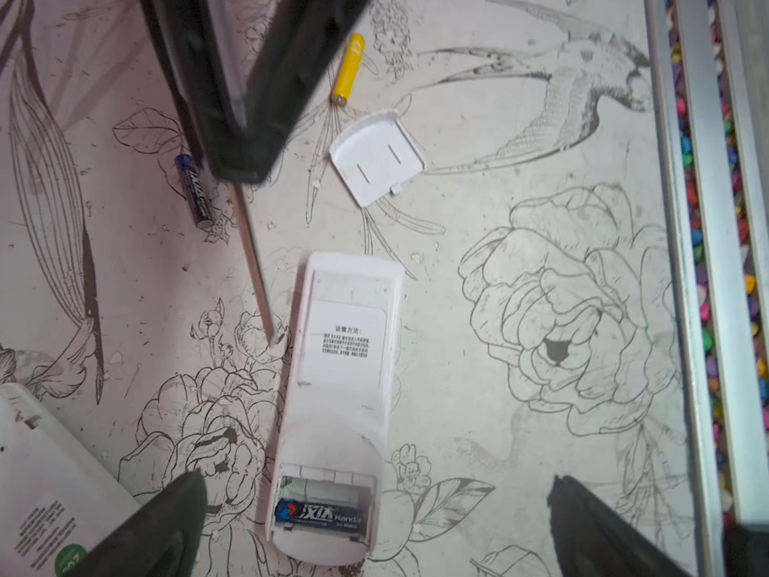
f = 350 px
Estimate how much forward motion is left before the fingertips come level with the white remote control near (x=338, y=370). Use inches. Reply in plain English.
Along the tool axis, the white remote control near (x=338, y=370) sits beyond the tool tip by 3.5 inches.
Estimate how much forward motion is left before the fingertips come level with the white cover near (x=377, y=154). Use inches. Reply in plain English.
Along the tool axis, the white cover near (x=377, y=154) sits beyond the tool tip by 6.8 inches.
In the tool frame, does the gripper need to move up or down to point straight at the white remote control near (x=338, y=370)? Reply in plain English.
In gripper coordinates, the vertical direction toward the white remote control near (x=338, y=370) is down.
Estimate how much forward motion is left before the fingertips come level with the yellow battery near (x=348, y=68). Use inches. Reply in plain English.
Along the tool axis, the yellow battery near (x=348, y=68) sits beyond the tool tip by 7.8 inches.
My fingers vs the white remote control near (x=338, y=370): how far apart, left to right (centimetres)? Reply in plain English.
Centering the tool tip on the white remote control near (x=338, y=370) calls for a sideways translation of 1.8 centimetres to the left.
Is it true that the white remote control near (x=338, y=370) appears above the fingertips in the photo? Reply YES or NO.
YES.
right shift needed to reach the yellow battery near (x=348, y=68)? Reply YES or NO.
NO.
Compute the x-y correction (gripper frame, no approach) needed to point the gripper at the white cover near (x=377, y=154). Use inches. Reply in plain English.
The alignment correction needed for the white cover near (x=377, y=154) in the gripper frame is 0.2 inches to the right and 2.5 inches up.
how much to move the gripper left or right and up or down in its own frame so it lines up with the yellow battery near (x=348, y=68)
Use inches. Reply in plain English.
In the tool frame, pointing the fingers straight at the yellow battery near (x=348, y=68) calls for a shift of 0.5 inches to the left and 4.2 inches up.
